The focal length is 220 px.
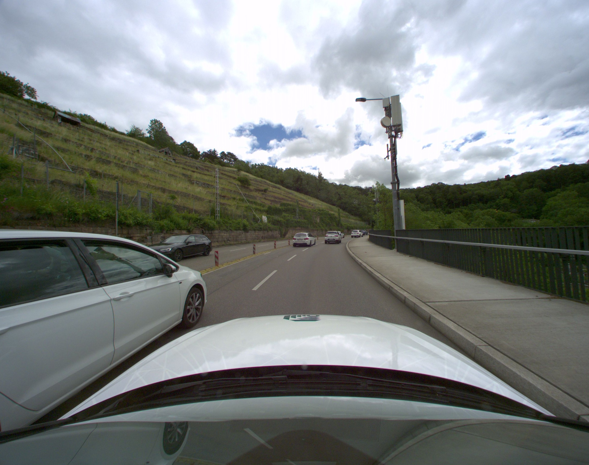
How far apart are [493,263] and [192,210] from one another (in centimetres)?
2517

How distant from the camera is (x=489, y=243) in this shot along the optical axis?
19.0ft

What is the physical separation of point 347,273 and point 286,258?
17.1 feet

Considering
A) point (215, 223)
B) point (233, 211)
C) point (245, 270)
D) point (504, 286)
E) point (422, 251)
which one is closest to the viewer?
point (504, 286)

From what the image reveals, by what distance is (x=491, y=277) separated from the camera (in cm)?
571

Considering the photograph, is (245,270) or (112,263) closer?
(112,263)

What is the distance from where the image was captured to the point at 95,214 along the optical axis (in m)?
11.7

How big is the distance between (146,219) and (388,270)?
52.8 feet

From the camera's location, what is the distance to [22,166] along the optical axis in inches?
382

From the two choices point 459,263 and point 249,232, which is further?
point 249,232

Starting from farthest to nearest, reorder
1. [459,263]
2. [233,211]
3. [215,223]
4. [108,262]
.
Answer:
[233,211]
[215,223]
[459,263]
[108,262]

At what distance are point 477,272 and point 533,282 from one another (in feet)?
5.08

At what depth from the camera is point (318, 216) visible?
64.4 metres

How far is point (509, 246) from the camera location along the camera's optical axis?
16.4 ft

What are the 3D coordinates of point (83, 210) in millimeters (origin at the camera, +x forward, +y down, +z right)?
(11165, -1056, -10900)

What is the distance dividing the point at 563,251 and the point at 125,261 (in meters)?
6.78

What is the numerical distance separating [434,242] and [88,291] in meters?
9.73

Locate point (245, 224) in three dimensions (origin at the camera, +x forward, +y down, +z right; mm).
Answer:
(29315, -922, -7136)

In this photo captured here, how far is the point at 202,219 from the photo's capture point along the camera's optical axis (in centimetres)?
2161

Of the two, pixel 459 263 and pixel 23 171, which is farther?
pixel 23 171

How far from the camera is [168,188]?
28.1 metres

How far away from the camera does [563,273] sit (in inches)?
159

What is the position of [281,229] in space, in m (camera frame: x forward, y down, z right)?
(42.28, -0.33, -3.36)
